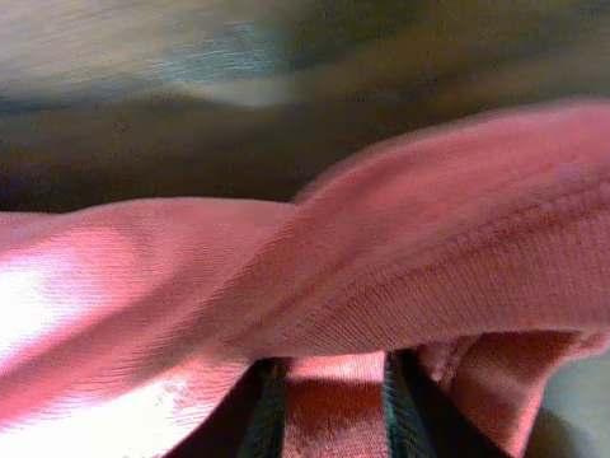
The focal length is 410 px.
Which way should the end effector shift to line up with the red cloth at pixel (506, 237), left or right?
Right
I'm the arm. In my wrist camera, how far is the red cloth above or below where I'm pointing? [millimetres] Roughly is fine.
39 mm up
